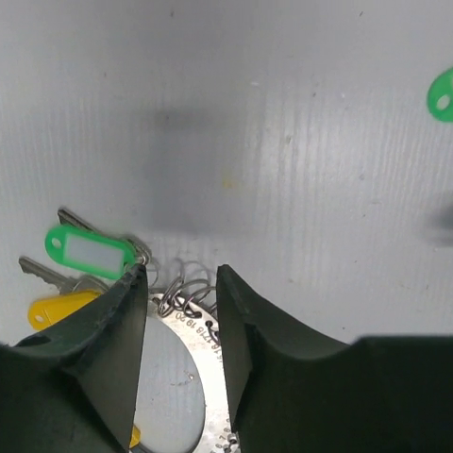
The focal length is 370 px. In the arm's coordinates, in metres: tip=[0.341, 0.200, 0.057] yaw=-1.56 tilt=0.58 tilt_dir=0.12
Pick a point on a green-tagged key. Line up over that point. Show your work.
Green-tagged key: pixel (88, 252)
Where the gripper would land: (188, 240)
Error right in the image ≈ -0.052 m
Error up in the image ≈ -0.007 m
Image right, in the arm's axes = (cos(yaw), sin(yaw)) = (cos(-1.56), sin(-1.56)) = (0.011, -1.000)
Image up, in the arm's axes = (-sin(yaw), cos(yaw)) = (1.000, 0.011)
Move = error right * image right + error up * image up = -0.052 * (0.011, -1.000) + (-0.007) * (1.000, 0.011) = (-0.008, 0.052) m
Goal = tip + move = (0.341, 0.200) + (-0.008, 0.052) = (0.333, 0.252) m
Distance to move = sqrt((-0.008)^2 + 0.052^2) = 0.053 m
Lined up before moving (within 0.02 m)? 0.053 >= 0.02, so no
